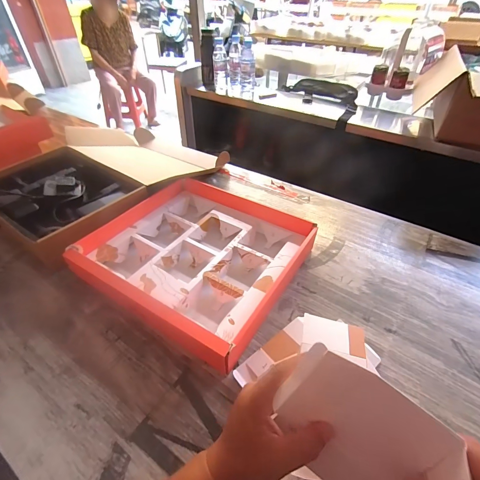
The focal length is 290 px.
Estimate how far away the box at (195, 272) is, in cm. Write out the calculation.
Opposite edges: (66, 248), (237, 363)
True size ~ 42.2 cm
Size in the image = sqrt((237 - 66)**2 + (363 - 248)**2) = 206 px
Depth = focal length * true size / size in the image = 290 * 42.2 / 206 = 59.4 cm
